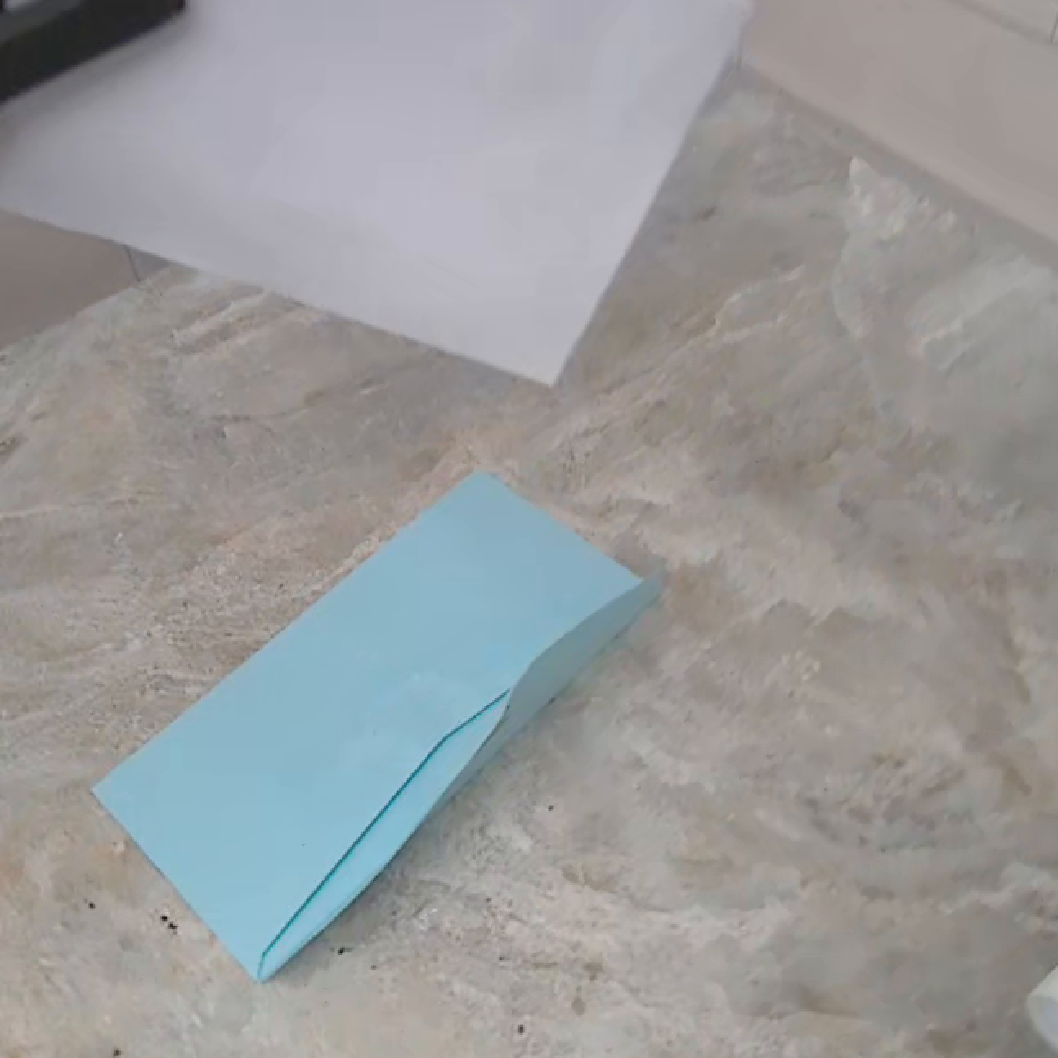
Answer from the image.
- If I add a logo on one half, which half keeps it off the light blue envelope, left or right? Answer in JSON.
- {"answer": "right"}
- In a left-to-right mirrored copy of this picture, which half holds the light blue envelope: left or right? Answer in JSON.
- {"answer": "right"}
